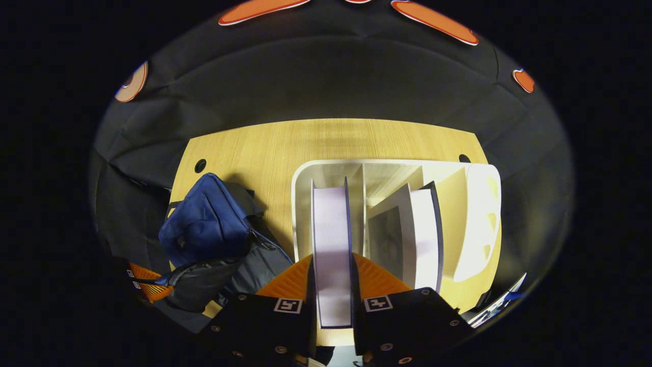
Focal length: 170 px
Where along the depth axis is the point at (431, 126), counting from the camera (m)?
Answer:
0.416 meters.
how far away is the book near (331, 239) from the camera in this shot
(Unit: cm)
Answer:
14.1 centimeters.
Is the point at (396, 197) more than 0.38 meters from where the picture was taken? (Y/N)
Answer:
N.
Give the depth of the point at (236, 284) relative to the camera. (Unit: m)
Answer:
0.284 meters.
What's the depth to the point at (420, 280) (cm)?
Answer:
10.3 centimeters.
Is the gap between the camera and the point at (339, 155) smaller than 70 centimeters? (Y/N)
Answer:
Y.
